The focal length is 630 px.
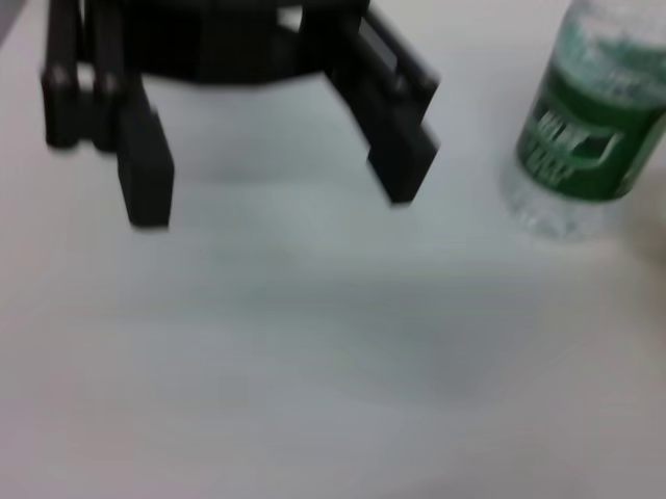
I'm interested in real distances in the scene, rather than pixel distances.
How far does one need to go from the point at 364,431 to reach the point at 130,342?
102 millimetres

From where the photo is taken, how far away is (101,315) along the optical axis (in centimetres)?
26.6

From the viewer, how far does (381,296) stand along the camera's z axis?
284 millimetres

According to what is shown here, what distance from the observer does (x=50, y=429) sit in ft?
0.76

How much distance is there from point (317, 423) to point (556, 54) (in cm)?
18.3

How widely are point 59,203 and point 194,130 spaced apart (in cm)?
8.2

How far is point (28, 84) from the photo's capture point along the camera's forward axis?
1.186ft

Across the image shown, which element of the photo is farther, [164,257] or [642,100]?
[164,257]

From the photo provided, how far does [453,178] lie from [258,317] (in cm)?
13.7

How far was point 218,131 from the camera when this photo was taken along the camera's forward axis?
34.9 centimetres

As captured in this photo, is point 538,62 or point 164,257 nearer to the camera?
point 164,257

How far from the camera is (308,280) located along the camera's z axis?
0.29 meters

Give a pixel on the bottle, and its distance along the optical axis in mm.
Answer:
(589, 124), 266 mm

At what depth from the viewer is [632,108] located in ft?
0.84

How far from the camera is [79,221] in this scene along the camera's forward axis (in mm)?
299

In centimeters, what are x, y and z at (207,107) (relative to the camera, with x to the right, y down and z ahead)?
(-7.6, -8.2, 36.2)

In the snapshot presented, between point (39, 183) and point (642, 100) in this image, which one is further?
point (39, 183)

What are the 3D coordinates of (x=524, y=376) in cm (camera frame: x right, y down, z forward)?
(7.7, 5.2, 26.4)
